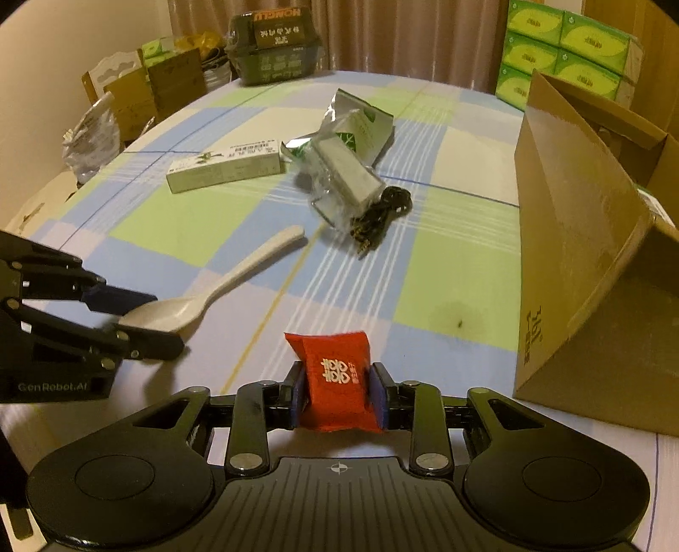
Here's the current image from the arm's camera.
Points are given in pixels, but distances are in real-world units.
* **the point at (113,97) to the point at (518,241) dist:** 130 centimetres
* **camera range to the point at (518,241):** 25 centimetres
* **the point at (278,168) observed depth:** 32 centimetres
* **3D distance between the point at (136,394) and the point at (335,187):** 19 centimetres
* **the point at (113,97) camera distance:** 78 centimetres
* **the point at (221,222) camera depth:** 27 centimetres
